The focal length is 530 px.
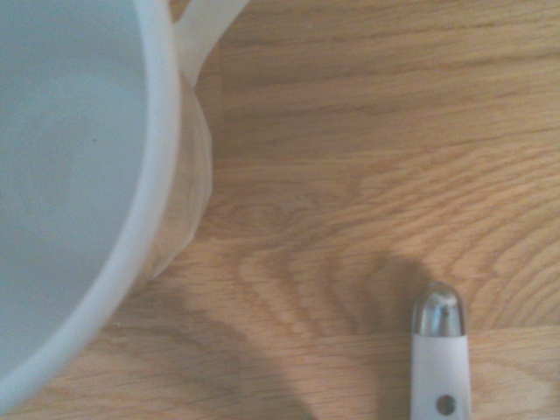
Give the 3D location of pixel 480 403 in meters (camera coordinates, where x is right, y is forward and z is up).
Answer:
(0.055, 0.147, -0.055)

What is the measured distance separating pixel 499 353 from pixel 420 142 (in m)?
0.062

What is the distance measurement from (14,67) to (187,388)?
9.7 centimetres

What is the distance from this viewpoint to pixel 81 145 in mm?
144

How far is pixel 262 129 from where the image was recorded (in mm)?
146

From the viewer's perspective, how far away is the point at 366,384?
14.7 centimetres

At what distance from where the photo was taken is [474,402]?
5.81 inches

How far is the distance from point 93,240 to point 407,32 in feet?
0.334

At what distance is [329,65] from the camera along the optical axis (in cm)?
14.6

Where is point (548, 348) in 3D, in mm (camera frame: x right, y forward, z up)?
(73, 147, -39)

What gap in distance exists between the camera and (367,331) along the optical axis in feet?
0.480

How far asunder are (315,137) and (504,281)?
0.065 metres

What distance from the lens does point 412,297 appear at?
0.146 metres

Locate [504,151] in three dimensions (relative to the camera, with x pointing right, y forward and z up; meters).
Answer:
(0.061, 0.146, 0.015)

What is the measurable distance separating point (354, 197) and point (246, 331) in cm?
4.8

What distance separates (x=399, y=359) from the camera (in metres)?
0.147

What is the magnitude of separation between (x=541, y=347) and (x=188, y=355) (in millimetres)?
97

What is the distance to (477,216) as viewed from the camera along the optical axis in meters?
0.146
